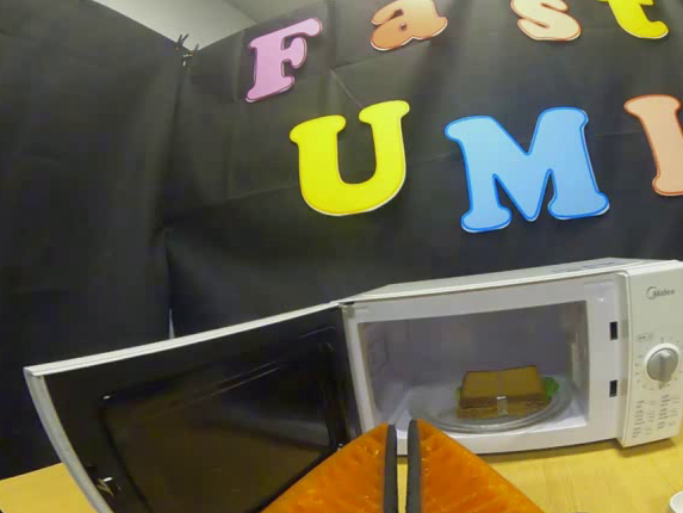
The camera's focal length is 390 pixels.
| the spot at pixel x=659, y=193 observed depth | 24.5 inches |
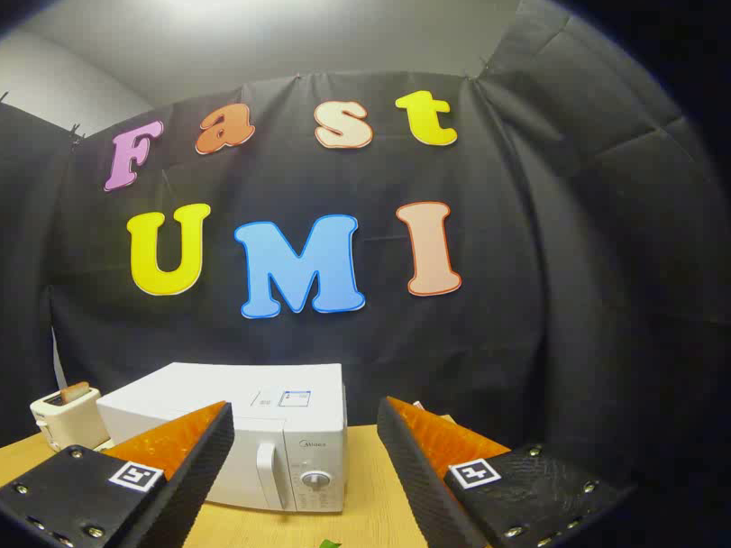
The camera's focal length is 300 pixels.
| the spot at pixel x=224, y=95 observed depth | 31.3 inches |
